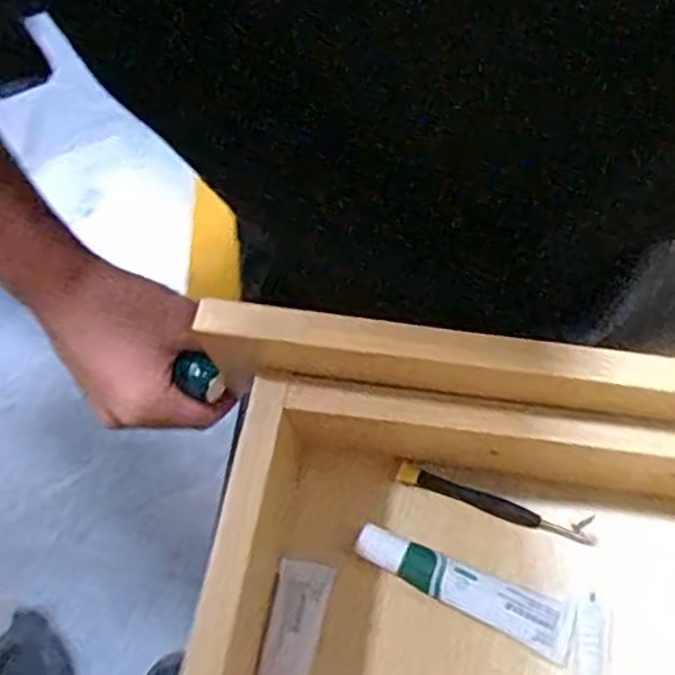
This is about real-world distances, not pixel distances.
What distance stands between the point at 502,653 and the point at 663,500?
0.382 ft

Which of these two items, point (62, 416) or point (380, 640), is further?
point (62, 416)

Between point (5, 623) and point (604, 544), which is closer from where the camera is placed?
point (604, 544)

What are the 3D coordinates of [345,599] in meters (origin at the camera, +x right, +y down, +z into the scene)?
(0.007, 0.134, 0.422)

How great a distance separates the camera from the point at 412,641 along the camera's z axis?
1.365 feet

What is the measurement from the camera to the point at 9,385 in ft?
3.333

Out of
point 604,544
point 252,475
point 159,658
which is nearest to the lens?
point 252,475

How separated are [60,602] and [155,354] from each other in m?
0.662

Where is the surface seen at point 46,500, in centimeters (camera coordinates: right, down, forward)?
(-33.9, 18.5, 99.4)

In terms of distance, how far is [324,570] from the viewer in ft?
1.394

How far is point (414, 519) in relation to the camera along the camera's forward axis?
43.2cm

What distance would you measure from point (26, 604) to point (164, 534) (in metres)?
0.161

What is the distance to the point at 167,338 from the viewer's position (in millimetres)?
411

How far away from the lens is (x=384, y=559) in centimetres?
41.4

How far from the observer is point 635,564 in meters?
0.410

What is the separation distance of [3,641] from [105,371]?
68.5 cm

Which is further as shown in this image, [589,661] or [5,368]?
[5,368]

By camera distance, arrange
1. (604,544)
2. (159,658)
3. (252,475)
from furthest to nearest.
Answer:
1. (159,658)
2. (604,544)
3. (252,475)

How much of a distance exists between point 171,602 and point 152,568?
0.044m

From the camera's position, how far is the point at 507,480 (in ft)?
1.428

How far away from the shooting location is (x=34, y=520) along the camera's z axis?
3.240 ft

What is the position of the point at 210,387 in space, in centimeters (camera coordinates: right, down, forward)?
(-6.6, 2.4, 42.8)

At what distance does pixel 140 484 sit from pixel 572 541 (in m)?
0.682
